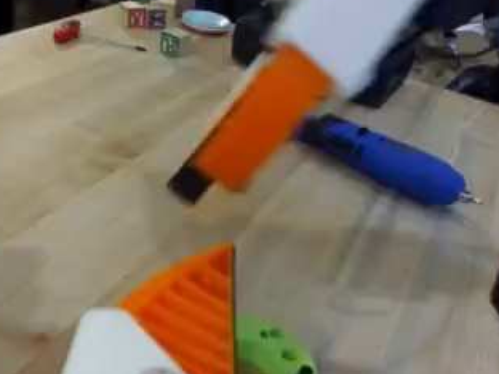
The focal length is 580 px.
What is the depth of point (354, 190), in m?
0.60
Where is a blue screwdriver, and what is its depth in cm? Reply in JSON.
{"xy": [402, 167], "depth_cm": 59.6}
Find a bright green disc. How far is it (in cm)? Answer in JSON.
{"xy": [277, 373], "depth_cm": 35.8}
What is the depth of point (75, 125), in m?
0.61
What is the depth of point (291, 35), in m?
0.20
